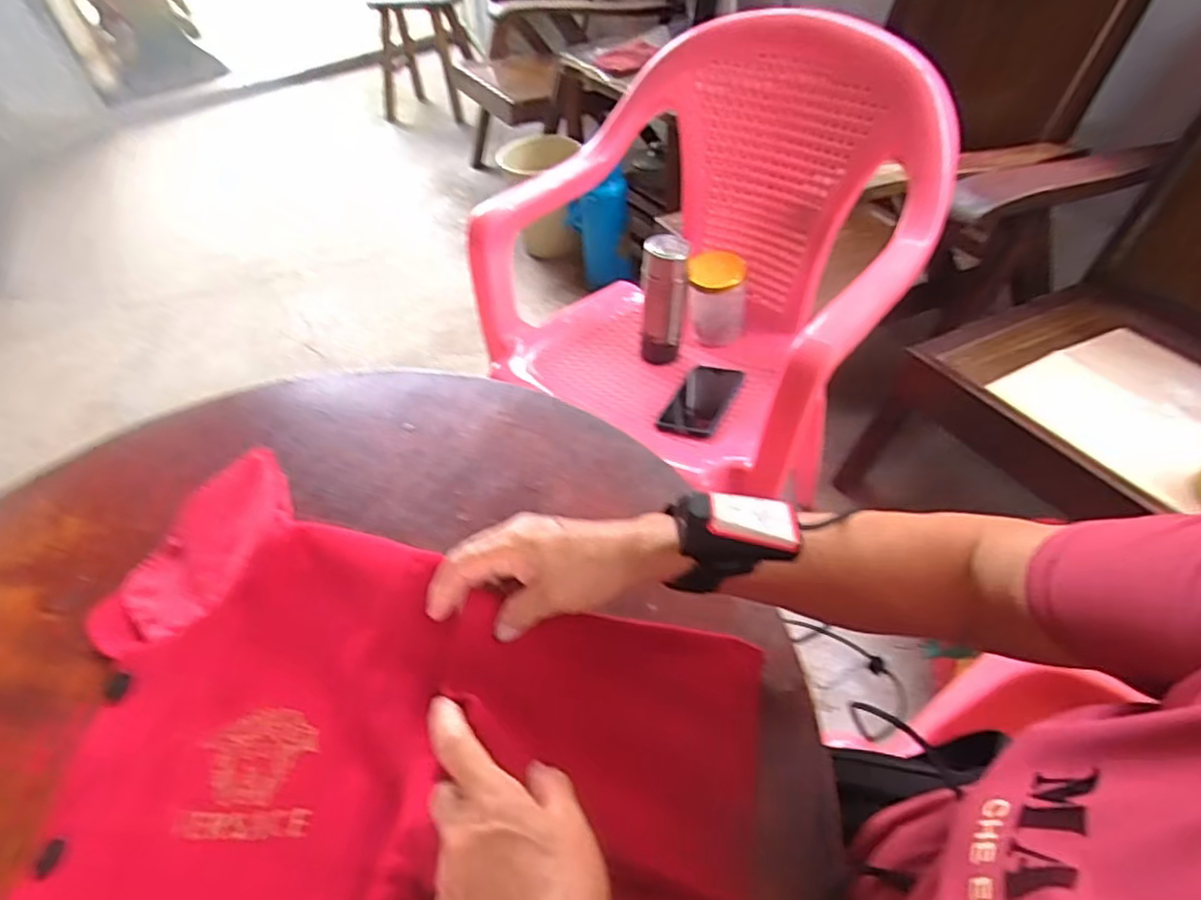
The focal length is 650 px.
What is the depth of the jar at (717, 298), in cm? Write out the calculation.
Opposite edges: (717, 249), (717, 347)
Real size: about 14.3 cm
Apparent size = 347 - 249 = 98 px
Depth = focal length * real size / apparent size = 650 * 14.3 / 98 = 94.8 cm
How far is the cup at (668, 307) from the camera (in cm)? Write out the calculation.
Opposite edges: (667, 233), (659, 365)
Real size: about 18.2 cm
Apparent size = sqrt((667 - 659)^2 + (365 - 233)^2) = 132 px
Depth = focal length * real size / apparent size = 650 * 18.2 / 132 = 89.6 cm
